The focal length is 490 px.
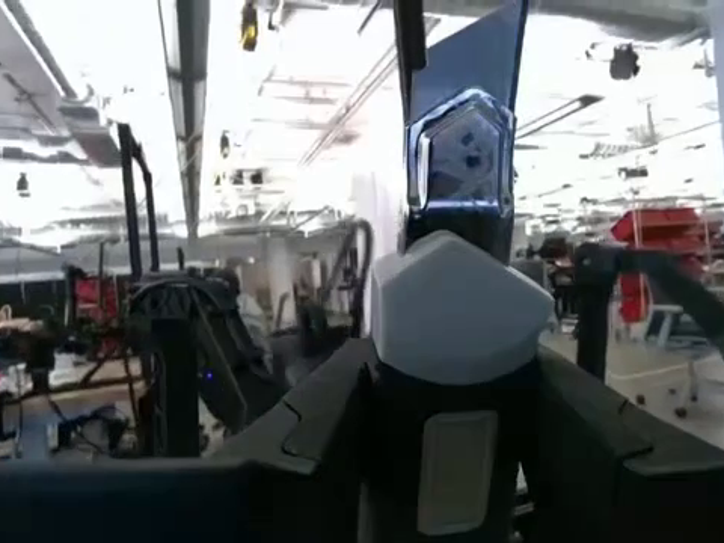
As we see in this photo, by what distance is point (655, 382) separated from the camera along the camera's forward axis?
3357 mm

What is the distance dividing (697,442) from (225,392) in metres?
0.442

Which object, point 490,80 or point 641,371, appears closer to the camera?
point 490,80

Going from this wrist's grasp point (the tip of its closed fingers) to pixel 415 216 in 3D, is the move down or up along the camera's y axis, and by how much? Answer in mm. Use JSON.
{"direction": "up", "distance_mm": 30}

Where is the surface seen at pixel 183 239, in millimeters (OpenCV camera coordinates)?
(-1480, -270, 4185)

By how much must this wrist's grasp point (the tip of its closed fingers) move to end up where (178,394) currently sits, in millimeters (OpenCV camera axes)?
(-224, 119, 458)

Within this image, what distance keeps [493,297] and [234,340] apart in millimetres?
427

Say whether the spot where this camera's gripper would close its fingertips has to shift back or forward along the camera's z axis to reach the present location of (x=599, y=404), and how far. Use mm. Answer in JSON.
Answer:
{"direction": "back", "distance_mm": 39}

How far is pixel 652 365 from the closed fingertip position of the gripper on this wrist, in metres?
3.963

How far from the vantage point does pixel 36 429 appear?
1.838 metres

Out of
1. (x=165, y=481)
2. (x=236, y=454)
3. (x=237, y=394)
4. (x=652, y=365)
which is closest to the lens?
(x=165, y=481)

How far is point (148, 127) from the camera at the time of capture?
389.2 centimetres

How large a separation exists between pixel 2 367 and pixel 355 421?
7.447ft

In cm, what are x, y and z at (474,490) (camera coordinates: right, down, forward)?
(2.1, 4.1, 8.9)

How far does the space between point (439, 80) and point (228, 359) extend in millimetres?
412

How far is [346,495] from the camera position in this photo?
6.9 centimetres

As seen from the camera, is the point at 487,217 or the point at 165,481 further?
the point at 487,217

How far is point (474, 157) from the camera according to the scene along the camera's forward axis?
0.090 m

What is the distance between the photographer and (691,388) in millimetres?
3237

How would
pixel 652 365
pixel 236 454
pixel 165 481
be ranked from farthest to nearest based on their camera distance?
pixel 652 365 > pixel 236 454 > pixel 165 481

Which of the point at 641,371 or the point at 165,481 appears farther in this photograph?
the point at 641,371

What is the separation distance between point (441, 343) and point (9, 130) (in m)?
5.085

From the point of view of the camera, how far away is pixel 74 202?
440.6 centimetres

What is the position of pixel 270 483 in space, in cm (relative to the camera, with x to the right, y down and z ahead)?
(-0.8, 1.8, 4.1)

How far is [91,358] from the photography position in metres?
2.278

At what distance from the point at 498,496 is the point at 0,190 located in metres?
5.285

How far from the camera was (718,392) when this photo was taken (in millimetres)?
3145
